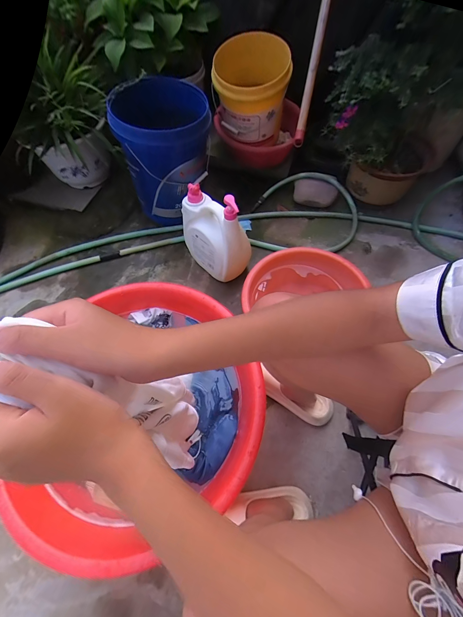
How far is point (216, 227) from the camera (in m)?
0.769
